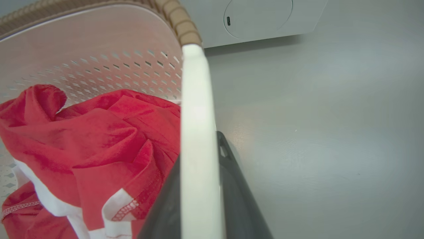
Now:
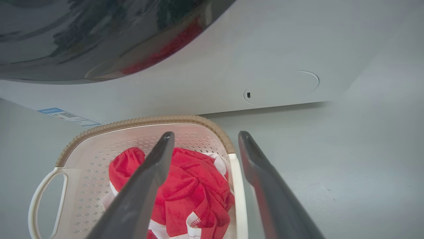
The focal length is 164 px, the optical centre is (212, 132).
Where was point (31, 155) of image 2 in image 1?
out of view
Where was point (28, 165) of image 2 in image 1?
out of view
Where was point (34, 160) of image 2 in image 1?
out of view
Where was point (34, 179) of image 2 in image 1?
out of view
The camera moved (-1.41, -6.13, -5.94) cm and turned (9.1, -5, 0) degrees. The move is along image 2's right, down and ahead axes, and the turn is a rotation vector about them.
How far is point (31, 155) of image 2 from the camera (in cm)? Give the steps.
Same point in image 1: out of view, so can't triangulate
Depth by eye ≈ 49.6 cm
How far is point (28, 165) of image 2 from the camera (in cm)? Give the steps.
Same point in image 1: out of view, so can't triangulate
Depth by eye ≈ 48.3 cm
